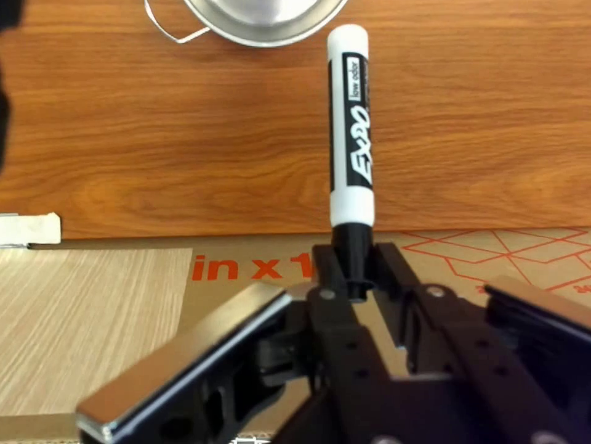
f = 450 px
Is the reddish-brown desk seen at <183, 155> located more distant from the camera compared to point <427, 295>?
Yes
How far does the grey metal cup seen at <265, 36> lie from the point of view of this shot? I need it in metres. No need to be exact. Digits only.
0.28
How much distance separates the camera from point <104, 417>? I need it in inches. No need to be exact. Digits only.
3
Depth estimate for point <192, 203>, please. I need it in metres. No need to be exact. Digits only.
0.35
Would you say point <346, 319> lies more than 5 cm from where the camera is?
Yes
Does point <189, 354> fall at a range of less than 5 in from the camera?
Yes
